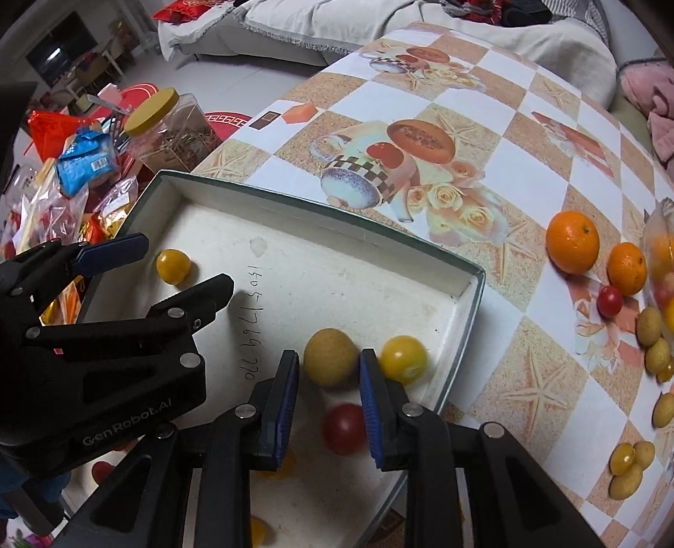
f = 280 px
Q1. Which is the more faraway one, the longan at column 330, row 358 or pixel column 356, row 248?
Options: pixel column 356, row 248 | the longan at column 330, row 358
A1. pixel column 356, row 248

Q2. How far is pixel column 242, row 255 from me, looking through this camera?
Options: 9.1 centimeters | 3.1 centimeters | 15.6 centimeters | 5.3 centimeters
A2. 15.6 centimeters

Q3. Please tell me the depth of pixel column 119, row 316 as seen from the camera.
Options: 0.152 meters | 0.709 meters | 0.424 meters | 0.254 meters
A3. 0.152 meters

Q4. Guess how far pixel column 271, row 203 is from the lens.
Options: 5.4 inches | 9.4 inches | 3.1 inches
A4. 5.4 inches

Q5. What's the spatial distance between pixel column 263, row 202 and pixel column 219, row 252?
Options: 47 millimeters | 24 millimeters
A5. 47 millimeters

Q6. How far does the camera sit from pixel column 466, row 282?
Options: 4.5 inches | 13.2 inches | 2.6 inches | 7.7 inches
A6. 4.5 inches

